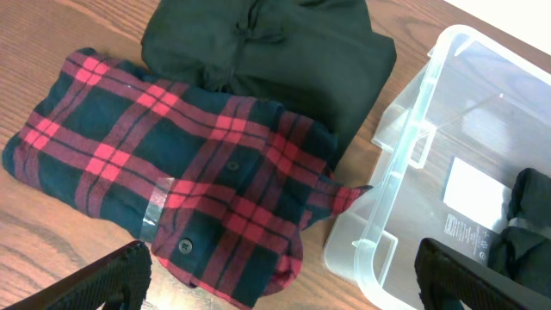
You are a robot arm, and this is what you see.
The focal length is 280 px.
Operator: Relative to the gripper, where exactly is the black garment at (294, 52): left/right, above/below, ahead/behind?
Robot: 2.0 cm to the right, 3.7 cm up and 27.4 cm forward.
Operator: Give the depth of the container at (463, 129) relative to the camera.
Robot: 36.6 cm.
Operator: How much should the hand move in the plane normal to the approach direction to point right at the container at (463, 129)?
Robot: 24.6 cm to the right and 5.8 cm down.
